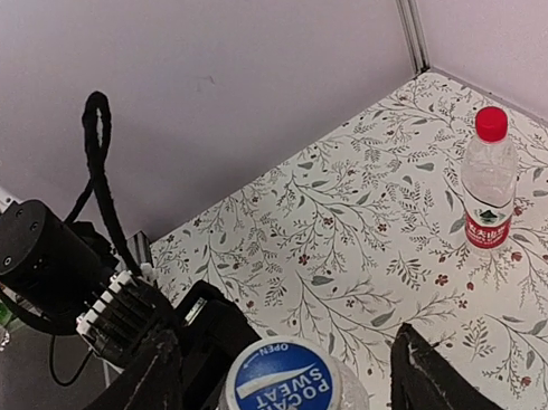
**Question:** If you push the labelled bottle at (491, 153) sideways from its right side, as seen from the camera, does it move toward the gripper or away from the gripper?
A: away from the gripper B: toward the gripper
**Answer:** B

**Question:** If both were the same real size, which would look smaller in the photo: the labelled bottle at (491, 153) or the blue cap at (282, 378)?
A: the labelled bottle B: the blue cap
**Answer:** A

**Question:** In the camera's view, should the gripper head right or left to get from the labelled bottle at (491, 153) to the blue cap at (282, 378)?
A: left B: right
**Answer:** A

